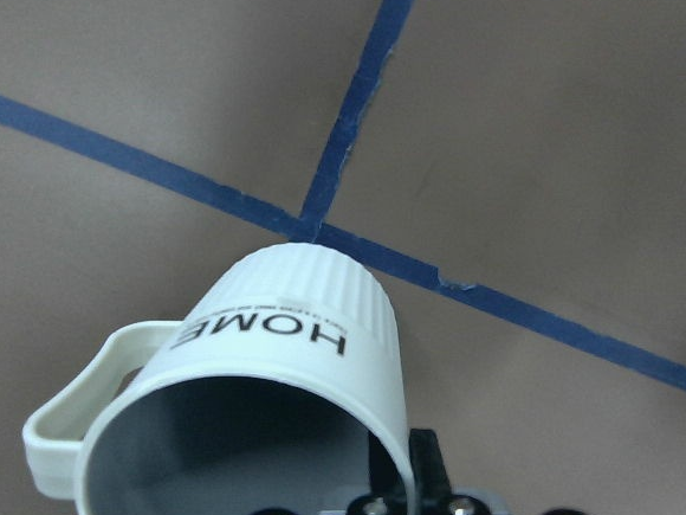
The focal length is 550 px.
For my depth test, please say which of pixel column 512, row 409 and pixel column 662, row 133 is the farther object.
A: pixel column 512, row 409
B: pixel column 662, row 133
A
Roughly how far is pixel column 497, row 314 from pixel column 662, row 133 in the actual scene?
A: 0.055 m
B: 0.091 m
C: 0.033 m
B
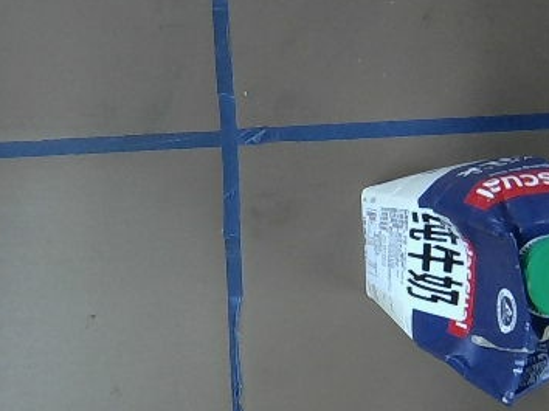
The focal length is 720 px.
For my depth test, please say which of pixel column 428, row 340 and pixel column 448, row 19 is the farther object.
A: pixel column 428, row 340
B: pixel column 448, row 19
B
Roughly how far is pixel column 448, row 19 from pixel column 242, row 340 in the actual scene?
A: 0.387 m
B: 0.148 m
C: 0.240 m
C
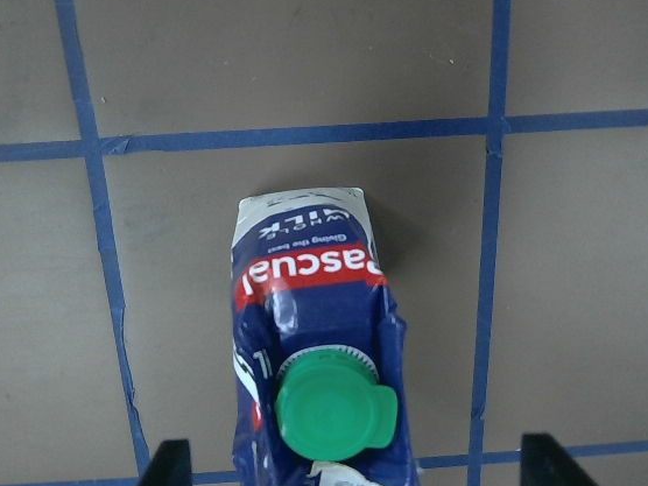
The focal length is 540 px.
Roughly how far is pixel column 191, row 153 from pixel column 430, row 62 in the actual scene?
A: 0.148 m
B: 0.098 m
A
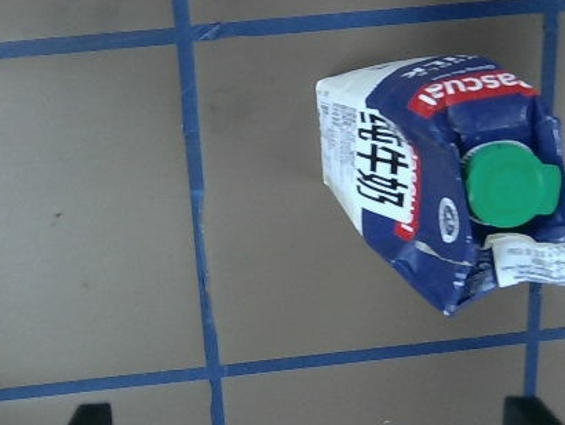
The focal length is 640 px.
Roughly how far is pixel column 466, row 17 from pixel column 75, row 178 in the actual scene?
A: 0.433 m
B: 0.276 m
B
